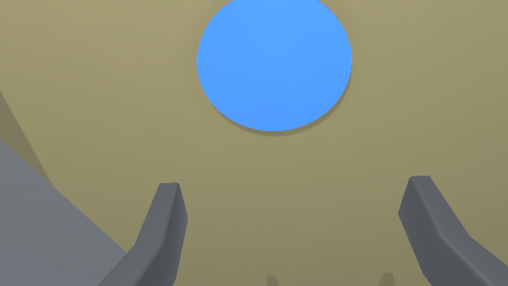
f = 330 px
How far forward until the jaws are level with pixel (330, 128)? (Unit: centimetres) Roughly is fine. 10 centimetres
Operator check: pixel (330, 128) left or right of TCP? Right
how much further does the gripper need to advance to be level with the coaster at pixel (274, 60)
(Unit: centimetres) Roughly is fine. 10 centimetres
